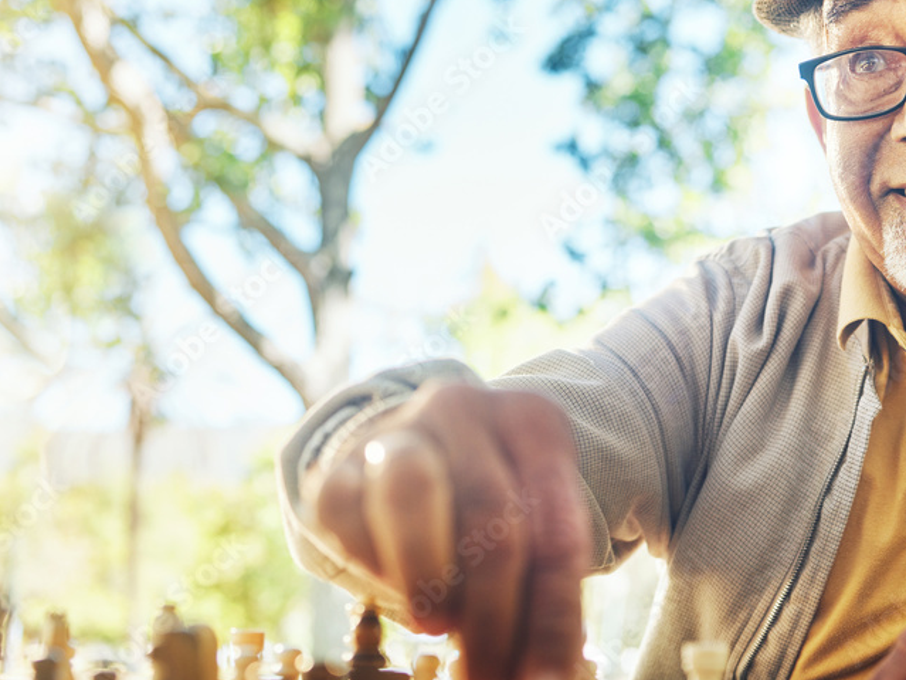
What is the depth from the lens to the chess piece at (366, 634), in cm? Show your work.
Edge pixels: (366, 604), (375, 669)
True span across the view: about 2.7 cm
Span in the image = sqrt((375 - 366)^2 + (669 - 604)^2) = 66 px
Focal length: about 1430 px
Depth = focal length * true span / span in the image = 1430 * 2.7 / 66 = 58.5 cm
